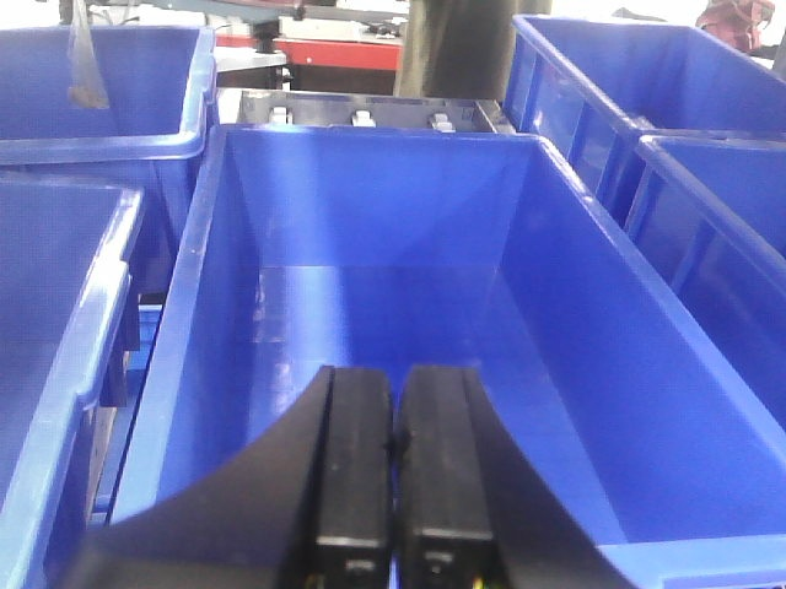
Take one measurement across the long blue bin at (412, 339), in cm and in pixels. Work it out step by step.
Physical span ≈ 35.1 cm
Edges: (165, 309), (742, 380)
Span in pixels = √((742 − 165)² + (380 − 309)²) = 581 px
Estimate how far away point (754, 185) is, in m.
0.713
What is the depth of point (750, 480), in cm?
33.8
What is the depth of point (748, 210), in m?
0.731
